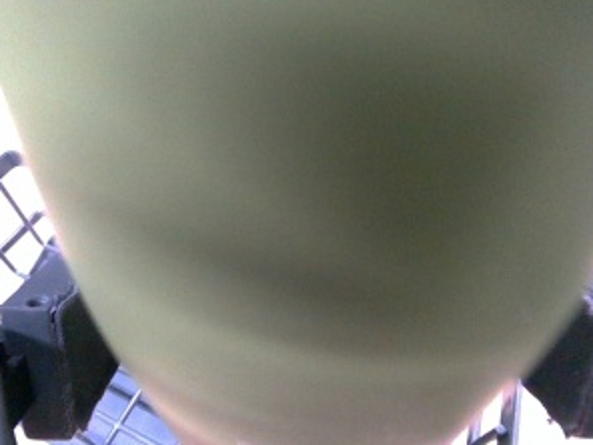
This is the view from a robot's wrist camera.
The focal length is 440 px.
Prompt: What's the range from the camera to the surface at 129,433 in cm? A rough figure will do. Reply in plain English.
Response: 21 centimeters.

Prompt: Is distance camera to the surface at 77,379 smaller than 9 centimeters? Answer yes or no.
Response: yes

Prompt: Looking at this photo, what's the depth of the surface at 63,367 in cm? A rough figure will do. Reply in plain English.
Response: The depth is 7 centimeters.

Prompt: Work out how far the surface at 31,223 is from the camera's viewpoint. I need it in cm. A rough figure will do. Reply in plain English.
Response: The surface at 31,223 sits about 22 centimeters away.

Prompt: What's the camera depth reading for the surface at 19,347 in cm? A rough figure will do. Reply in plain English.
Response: Roughly 7 centimeters.

